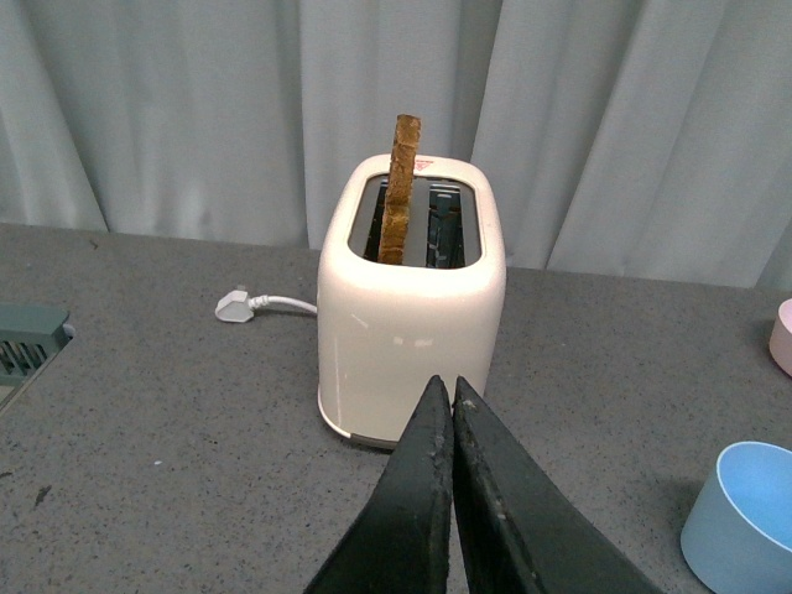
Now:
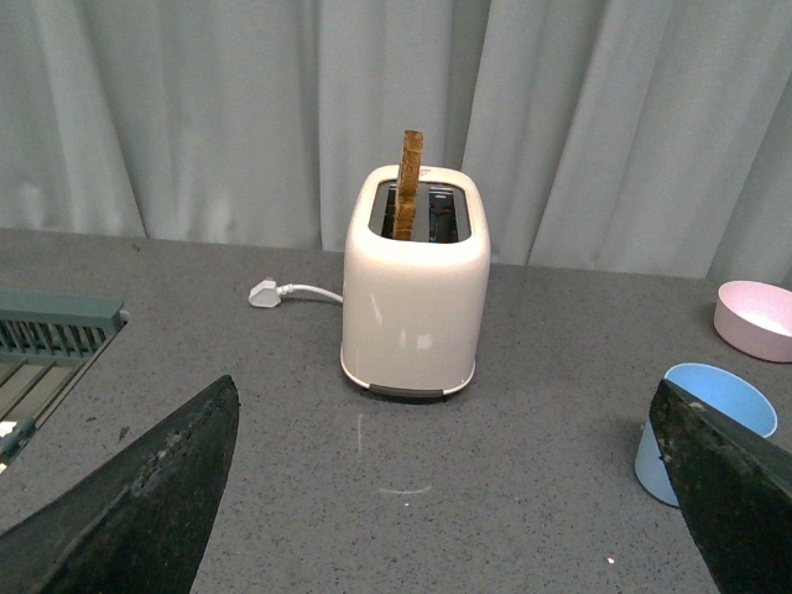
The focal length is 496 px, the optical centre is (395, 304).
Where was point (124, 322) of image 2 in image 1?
[69, 337]
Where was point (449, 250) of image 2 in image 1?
[452, 278]
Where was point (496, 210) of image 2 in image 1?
[512, 207]
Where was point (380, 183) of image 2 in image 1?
[369, 179]
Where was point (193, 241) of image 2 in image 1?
[161, 236]
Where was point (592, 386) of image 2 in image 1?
[624, 432]
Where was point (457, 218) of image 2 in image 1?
[464, 226]
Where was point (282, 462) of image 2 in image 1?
[237, 539]
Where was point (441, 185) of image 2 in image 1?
[445, 181]
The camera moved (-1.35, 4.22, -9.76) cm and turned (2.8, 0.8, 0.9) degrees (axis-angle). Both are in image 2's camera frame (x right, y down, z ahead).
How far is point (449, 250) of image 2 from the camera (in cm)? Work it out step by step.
Match in image 1: (452, 278)
Lens distortion: small
Corrected for the turn = (452, 278) rotated by (-2.8, -0.8, -0.9) degrees = (445, 301)
Shift in y = 301 − 250 = 51 px
Pixels from centre = 301 − 304 = -3 px
Depth = (focal length × move down − pixels from centre × move ahead) ÷ shift = (496 × 4.22 − (-3) × (-9.76)) ÷ 51 = (2093.12 − 29.28) ÷ 51 = 2063.84 ÷ 51 = 40.5 cm
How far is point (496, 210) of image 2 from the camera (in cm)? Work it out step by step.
Match in image 1: (512, 207)
Lens distortion: small
Corrected for the turn = (512, 207) rotated by (-2.8, -0.8, -0.9) degrees = (502, 230)
Shift in y = 230 − 210 = 20 px
Pixels from centre = 230 − 304 = -74 px
Depth = (focal length × move down − pixels from centre × move ahead) ÷ shift = (496 × 4.22 − (-74) × (-9.76)) ÷ 20 = (2093.12 − 722.24) ÷ 20 = 1370.88 ÷ 20 = 68.5 cm
